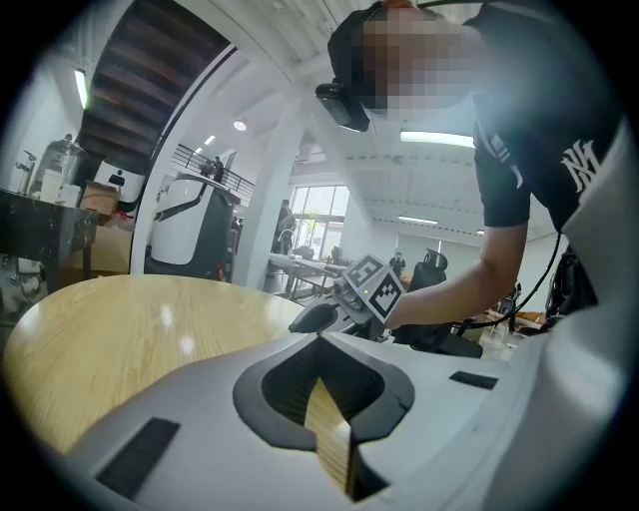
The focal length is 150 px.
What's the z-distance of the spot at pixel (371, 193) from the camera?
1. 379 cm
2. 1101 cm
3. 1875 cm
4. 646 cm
1. 379 cm
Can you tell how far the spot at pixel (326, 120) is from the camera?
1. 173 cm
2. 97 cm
1. 173 cm
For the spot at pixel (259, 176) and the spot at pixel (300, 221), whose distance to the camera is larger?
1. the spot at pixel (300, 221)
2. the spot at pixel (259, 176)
1. the spot at pixel (300, 221)
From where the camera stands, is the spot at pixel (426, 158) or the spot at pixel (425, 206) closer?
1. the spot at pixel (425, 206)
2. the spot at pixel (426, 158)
2. the spot at pixel (426, 158)
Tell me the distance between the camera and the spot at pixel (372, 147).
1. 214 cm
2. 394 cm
1. 214 cm
